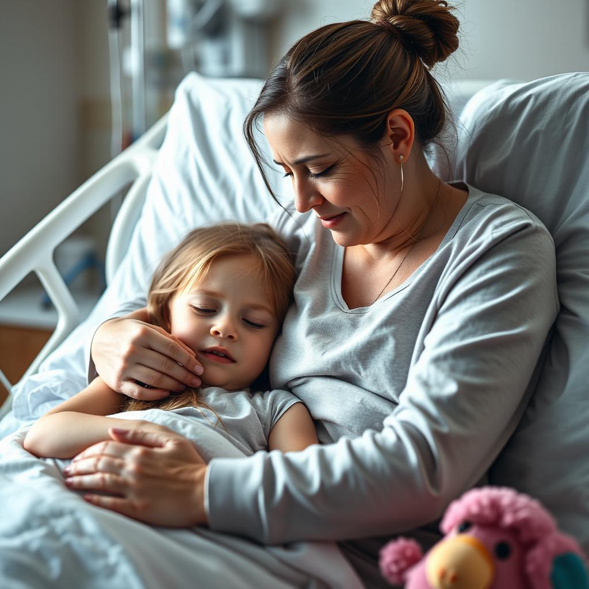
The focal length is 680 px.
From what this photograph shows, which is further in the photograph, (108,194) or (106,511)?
(108,194)

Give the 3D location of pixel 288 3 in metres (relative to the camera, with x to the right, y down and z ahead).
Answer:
(-0.02, -1.02, 2.38)

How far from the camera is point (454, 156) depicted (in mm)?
1229

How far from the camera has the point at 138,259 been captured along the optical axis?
1521mm

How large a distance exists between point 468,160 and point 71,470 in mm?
824

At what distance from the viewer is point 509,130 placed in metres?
1.15

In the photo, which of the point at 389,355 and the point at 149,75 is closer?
the point at 389,355

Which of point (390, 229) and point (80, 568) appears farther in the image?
point (390, 229)

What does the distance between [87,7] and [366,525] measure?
245cm

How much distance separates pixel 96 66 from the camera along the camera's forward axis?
2691 millimetres

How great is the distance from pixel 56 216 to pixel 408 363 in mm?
850

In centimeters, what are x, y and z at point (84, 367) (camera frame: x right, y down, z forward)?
(-41, 15, 134)

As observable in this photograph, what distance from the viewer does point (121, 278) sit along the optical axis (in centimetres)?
152

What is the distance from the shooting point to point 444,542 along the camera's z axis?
690mm

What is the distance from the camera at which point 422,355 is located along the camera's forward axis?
92cm

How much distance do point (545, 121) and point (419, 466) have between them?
2.09 feet

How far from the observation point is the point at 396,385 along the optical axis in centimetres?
100

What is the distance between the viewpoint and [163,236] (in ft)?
5.00

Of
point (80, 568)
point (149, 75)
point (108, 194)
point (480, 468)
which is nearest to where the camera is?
point (80, 568)

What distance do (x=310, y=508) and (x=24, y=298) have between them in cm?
186

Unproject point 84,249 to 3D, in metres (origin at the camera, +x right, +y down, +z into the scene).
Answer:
(-0.75, -0.16, 2.43)

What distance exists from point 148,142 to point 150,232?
33 centimetres

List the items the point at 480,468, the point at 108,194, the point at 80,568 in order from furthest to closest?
1. the point at 108,194
2. the point at 480,468
3. the point at 80,568
